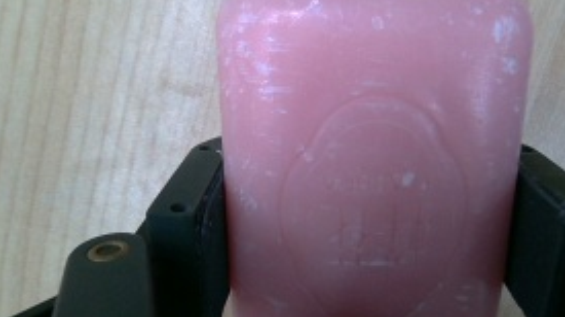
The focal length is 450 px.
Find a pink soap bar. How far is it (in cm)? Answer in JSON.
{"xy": [372, 71], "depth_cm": 7.3}
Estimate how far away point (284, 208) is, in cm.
7.9
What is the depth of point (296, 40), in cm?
7.2
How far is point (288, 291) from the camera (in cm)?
8.4
